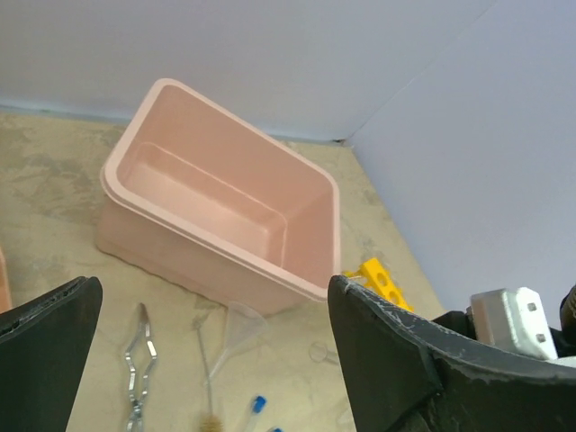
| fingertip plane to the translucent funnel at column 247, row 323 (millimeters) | 172 |
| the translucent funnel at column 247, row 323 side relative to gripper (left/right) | right |
